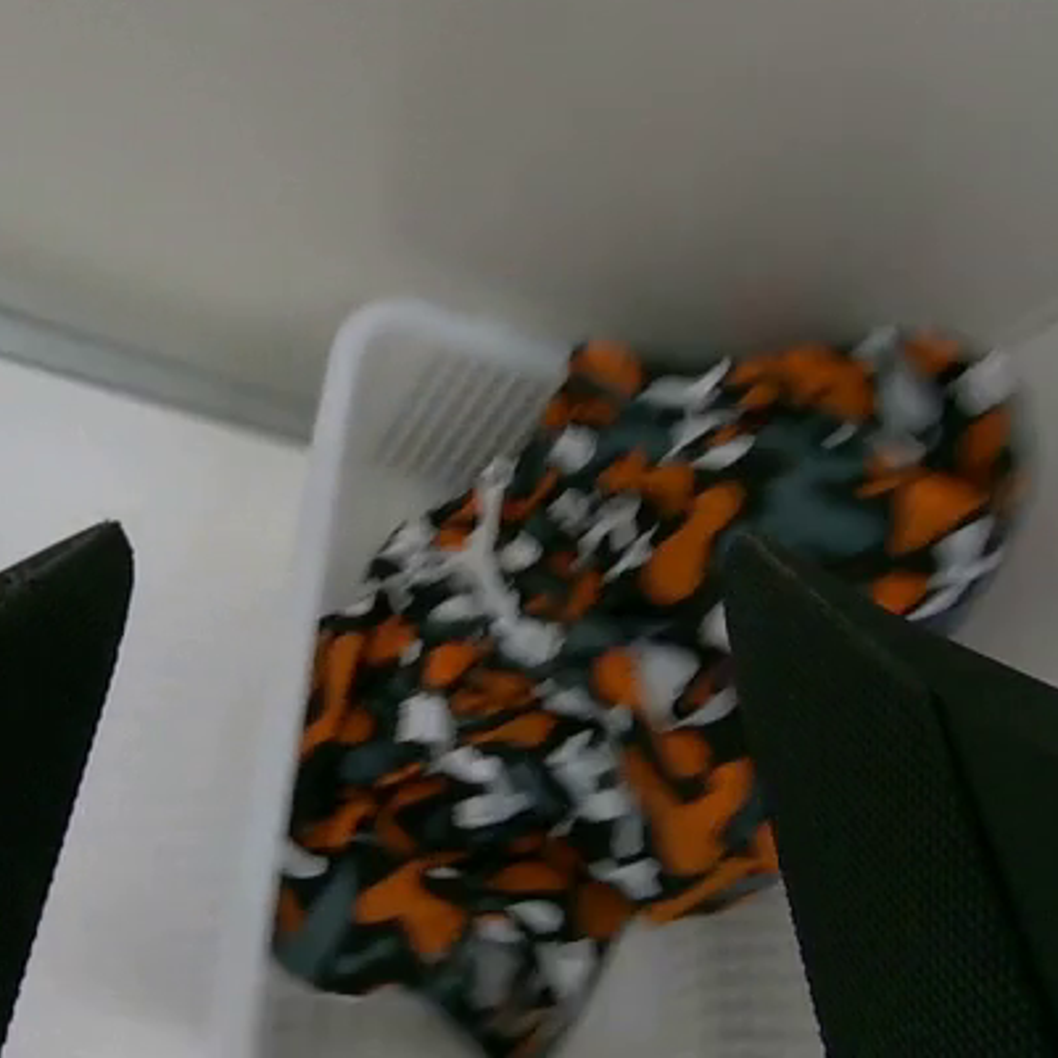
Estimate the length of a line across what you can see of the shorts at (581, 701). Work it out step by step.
Actual size ≈ 32.4 cm
Endpoints: (373, 991), (839, 344)
Apparent size = √((839 − 373)² + (991 − 344)²) = 797 px
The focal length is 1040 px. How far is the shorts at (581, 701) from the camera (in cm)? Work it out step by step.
Depth = focal length × actual size / apparent size = 1040 × 32.4 / 797 = 42.3 cm
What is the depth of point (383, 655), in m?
0.441
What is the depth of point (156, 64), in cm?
36.0
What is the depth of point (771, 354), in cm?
48.0
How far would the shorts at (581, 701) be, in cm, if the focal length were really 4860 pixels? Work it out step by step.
Depth = focal length × actual size / apparent size = 4860 × 32.4 / 797 = 197.6 cm
